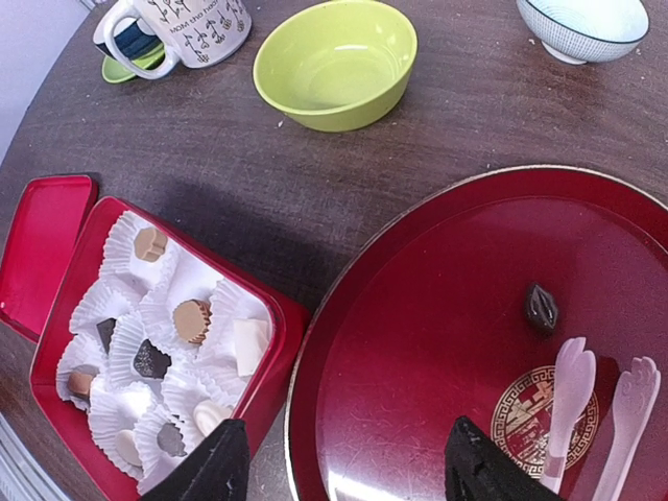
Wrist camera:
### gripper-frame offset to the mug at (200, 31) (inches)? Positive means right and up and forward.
-5.0, 6.3, 10.1

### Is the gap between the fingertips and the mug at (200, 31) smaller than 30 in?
Yes.

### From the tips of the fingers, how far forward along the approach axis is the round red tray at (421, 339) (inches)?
3.8

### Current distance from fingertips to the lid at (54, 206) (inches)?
16.8

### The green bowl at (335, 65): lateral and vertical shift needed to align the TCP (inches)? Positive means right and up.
-0.2, 4.6

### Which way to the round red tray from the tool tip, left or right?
right

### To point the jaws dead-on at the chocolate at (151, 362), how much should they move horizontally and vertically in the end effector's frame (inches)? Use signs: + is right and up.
-5.4, -3.1

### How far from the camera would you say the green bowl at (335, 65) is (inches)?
10.0

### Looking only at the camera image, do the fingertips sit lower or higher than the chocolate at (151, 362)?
Lower.

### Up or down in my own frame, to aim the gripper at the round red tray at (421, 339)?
down

